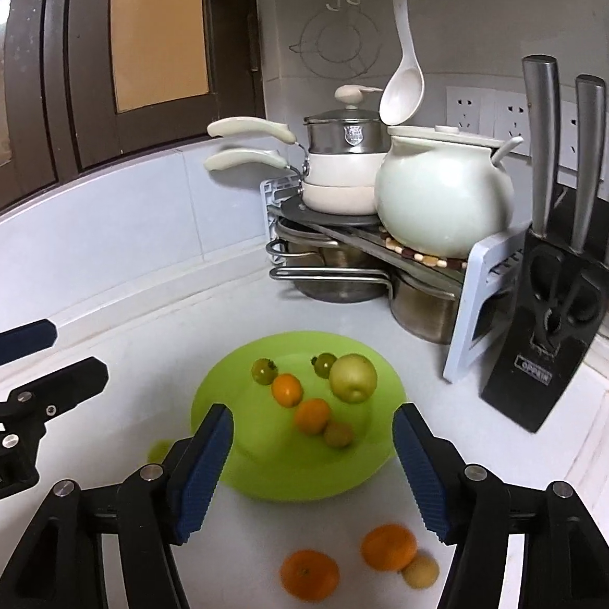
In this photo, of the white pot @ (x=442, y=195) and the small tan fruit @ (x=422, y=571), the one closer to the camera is the small tan fruit.
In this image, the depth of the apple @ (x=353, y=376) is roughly 31 cm.
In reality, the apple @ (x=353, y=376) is 5 cm wide.
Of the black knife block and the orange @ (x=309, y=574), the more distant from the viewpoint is the black knife block.
